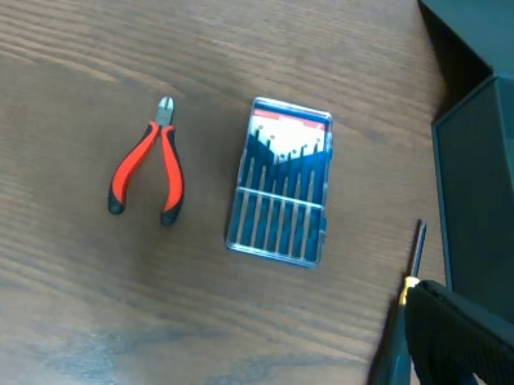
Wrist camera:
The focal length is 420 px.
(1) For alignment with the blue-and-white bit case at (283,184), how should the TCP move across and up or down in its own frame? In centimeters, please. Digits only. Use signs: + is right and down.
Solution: [6.5, 9.7]
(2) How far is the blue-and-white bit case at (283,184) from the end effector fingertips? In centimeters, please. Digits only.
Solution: 24.7
